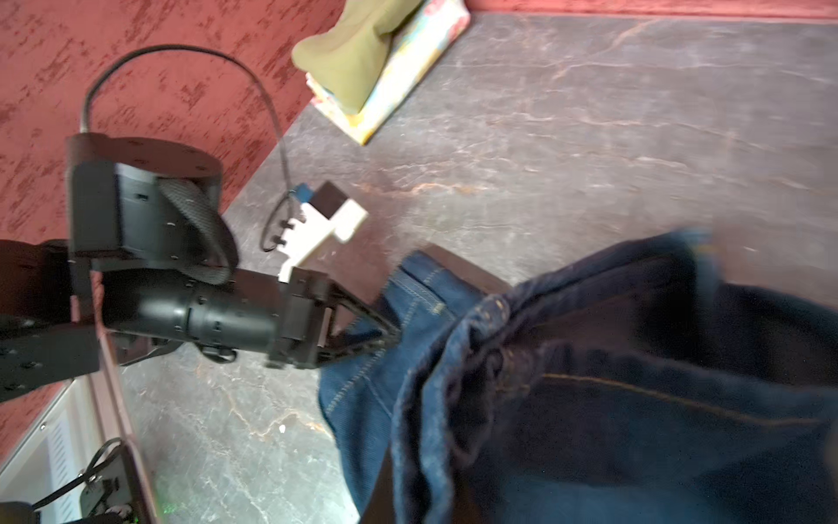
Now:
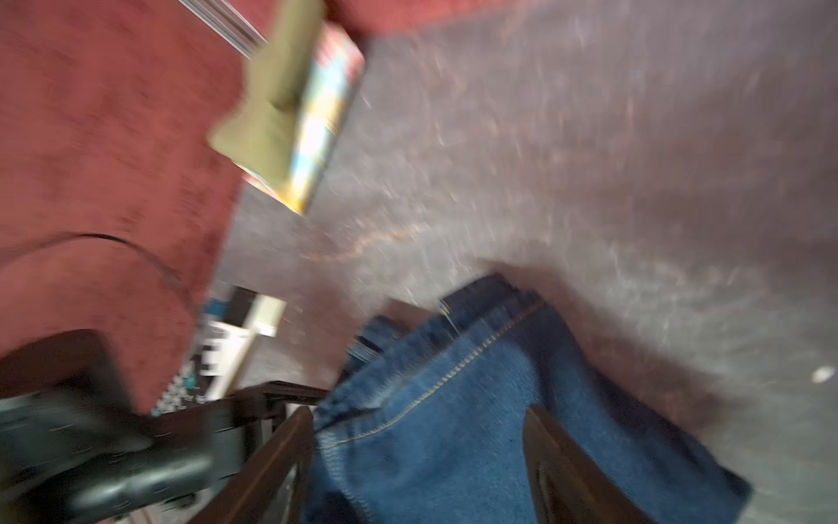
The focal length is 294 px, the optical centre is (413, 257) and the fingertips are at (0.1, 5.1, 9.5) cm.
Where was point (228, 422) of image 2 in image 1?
[301, 291]
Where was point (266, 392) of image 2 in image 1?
[334, 284]
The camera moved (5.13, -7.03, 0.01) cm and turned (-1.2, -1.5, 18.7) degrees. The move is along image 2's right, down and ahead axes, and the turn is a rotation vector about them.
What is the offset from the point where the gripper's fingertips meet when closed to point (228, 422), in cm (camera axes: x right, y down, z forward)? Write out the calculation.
Same point in image 1: (301, 291)
Lens distortion: small, but non-square pixels can throw off triangulation
Estimated depth: about 20.7 cm
Right of the camera: about -13.0 cm
Down from the camera: about 10.9 cm
Offset = (right, down, depth) - fingertips = (-13.0, 10.9, 20.7) - (0.1, 5.1, 9.5) = (-13.1, 5.8, 11.2) cm
Would the fingertips close on that exact spot? no
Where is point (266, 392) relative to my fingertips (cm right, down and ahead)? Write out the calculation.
Same point in image 1: (334, 284)
Lens distortion: small, but non-square pixels can throw off triangulation
Estimated depth: about 23.2 cm
Right of the camera: about -11.5 cm
Down from the camera: about 10.0 cm
Offset = (right, down, depth) - fingertips = (-11.5, 10.0, 23.2) - (0.1, 5.1, 9.5) = (-11.6, 4.9, 13.7) cm
Would the fingertips close on that exact spot? no
